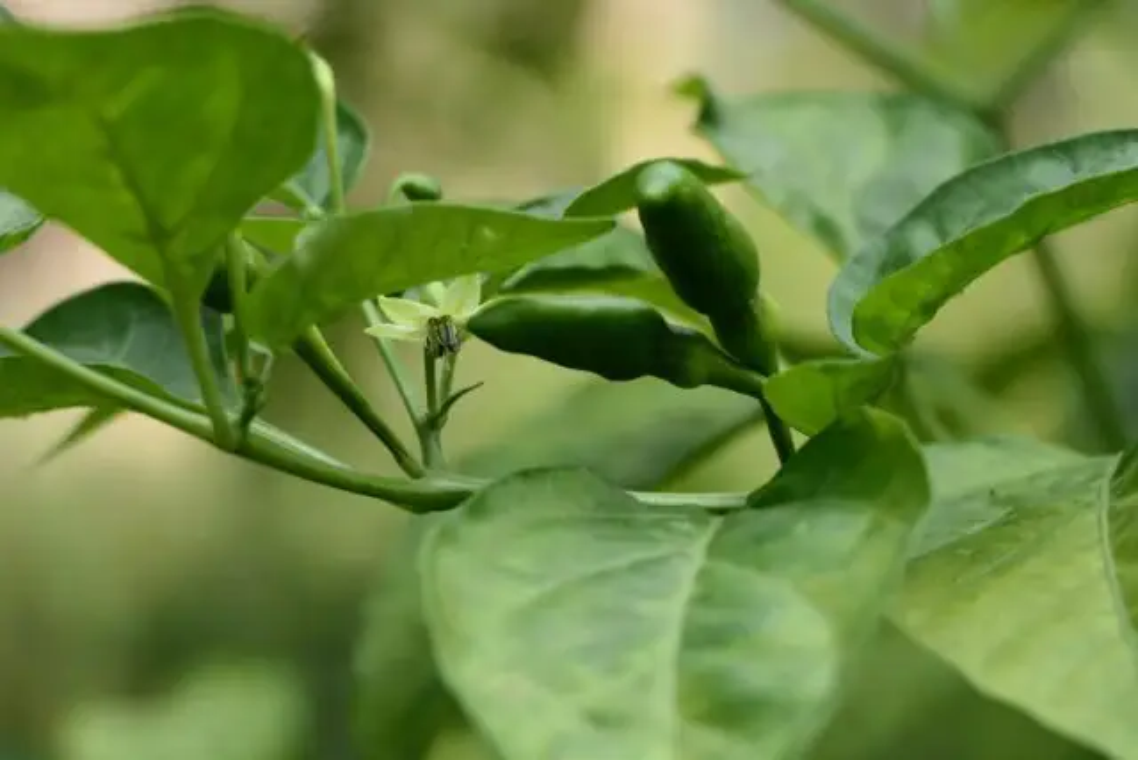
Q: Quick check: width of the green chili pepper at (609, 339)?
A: 1.1 centimeters
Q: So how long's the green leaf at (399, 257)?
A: 4.8 centimeters
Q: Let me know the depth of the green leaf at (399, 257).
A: 29.8 centimeters
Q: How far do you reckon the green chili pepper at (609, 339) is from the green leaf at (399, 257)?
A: 3.9 centimeters
